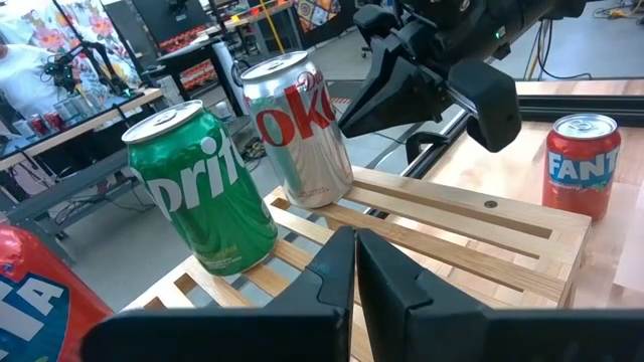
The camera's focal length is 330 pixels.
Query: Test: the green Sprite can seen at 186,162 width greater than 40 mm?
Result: Yes
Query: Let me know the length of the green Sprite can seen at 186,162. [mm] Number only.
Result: 124
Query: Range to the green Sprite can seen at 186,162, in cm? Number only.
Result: 19.4
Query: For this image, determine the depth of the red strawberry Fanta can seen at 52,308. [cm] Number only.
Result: 15.0
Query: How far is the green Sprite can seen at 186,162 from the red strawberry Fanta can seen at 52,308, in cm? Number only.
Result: 9.4
